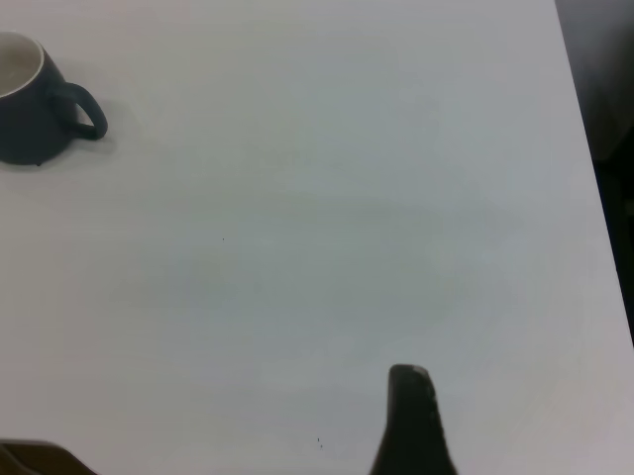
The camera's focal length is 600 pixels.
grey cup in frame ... Yep.
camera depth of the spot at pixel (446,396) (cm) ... 47.1
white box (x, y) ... No white box in view.
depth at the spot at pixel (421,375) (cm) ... 47.7
